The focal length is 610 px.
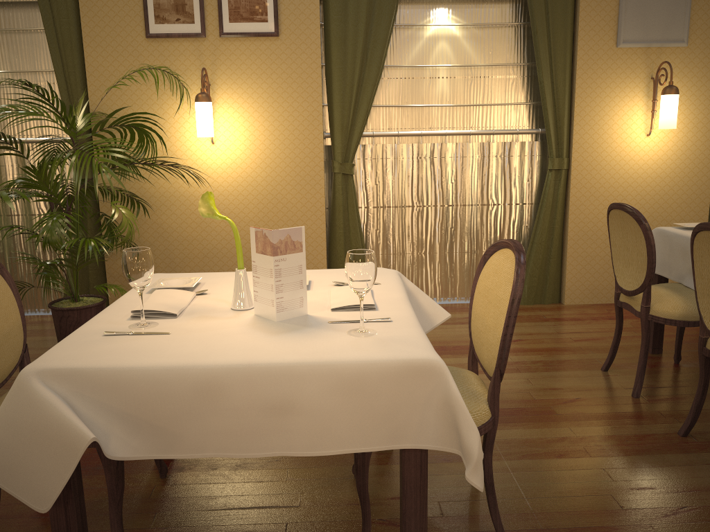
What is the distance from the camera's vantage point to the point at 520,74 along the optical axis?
466cm

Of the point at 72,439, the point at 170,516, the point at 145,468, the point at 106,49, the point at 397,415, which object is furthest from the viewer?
the point at 106,49

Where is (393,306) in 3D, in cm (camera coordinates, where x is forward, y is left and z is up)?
(196, -12, -13)

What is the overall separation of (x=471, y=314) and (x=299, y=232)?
75 centimetres

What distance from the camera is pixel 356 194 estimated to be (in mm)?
4745

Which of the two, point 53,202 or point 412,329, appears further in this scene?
point 53,202

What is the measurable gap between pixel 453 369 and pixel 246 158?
9.26 feet

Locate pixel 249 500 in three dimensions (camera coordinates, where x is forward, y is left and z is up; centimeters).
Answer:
(224, 38, -85)

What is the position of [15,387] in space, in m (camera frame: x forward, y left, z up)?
(1.46, 0.81, -0.29)

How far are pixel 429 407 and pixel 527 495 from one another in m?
0.96

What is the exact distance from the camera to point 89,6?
167 inches

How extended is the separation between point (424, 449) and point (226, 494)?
1.02 meters

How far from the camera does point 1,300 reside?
2.08 metres

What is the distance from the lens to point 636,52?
444 centimetres

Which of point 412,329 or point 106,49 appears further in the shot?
point 106,49

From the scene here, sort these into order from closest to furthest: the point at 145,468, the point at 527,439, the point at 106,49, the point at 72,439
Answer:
the point at 72,439 < the point at 145,468 < the point at 527,439 < the point at 106,49

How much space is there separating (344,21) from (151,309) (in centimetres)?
313

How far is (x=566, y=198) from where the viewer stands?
185 inches

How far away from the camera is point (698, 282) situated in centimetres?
251

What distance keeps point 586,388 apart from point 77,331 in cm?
249

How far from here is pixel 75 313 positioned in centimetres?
383

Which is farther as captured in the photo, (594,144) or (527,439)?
(594,144)

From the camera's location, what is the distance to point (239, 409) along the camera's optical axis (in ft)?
4.90
